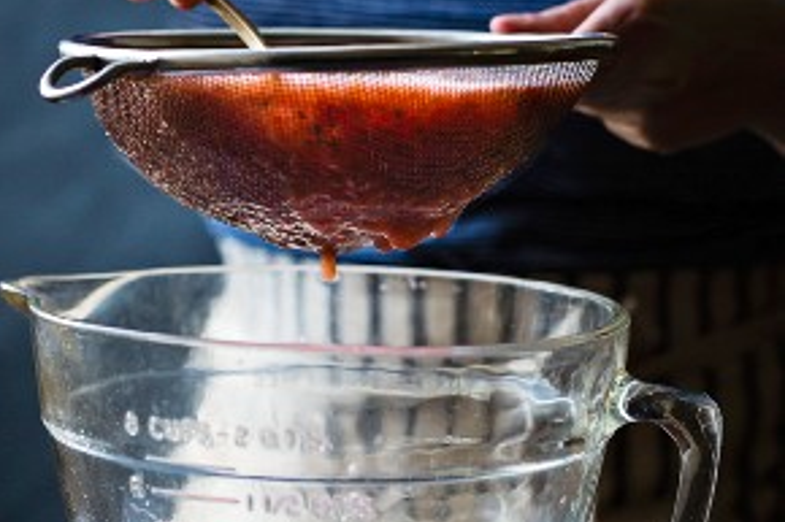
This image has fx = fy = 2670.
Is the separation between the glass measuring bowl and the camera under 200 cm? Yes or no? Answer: yes
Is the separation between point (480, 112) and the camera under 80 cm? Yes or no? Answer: no
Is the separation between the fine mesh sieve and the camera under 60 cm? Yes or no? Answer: no
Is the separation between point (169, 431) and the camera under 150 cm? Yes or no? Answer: yes
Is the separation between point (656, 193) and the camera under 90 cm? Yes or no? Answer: no
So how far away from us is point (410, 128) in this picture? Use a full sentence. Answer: From the lens, point (410, 128) is about 93.2 cm away.
